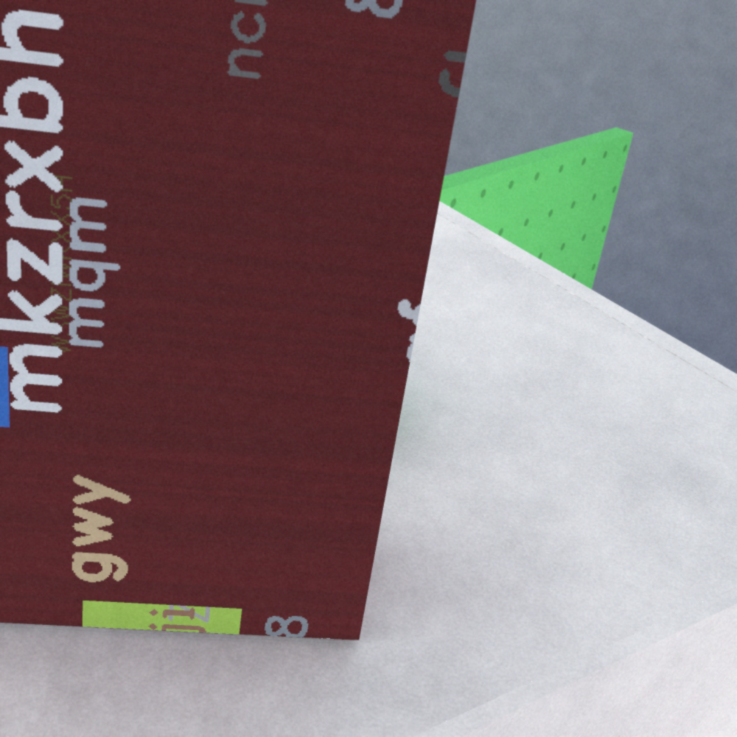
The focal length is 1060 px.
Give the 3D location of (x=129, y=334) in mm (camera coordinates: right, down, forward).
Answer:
(-38, -5, 168)

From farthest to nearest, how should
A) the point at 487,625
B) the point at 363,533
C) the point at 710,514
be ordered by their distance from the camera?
1. the point at 710,514
2. the point at 487,625
3. the point at 363,533

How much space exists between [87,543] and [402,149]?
9.0cm

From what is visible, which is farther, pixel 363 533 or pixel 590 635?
pixel 590 635

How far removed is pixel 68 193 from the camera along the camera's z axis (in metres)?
0.156

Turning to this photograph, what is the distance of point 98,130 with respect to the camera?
5.98 inches

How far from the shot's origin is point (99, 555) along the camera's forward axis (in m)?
0.189

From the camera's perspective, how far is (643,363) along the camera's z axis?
33.1cm

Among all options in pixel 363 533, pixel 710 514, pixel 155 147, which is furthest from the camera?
pixel 710 514

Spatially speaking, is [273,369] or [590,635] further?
[590,635]

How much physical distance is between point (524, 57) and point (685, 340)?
1.033m

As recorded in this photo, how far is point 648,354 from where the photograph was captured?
13.29 inches

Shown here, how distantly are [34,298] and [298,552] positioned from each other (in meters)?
0.066

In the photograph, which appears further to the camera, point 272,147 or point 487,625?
point 487,625

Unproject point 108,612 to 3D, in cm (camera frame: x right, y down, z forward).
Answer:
(-4.8, 4.5, 19.6)

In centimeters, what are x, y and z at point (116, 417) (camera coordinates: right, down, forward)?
(-4.2, 0.8, 17.6)

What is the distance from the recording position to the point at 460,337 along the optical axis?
32.9cm

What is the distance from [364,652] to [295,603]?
0.017 meters

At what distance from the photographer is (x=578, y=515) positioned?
25.3cm

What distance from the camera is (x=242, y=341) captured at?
170 millimetres

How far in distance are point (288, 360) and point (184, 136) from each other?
1.58 inches

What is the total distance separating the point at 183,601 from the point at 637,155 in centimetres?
276.7

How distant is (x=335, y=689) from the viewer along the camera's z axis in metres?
0.193
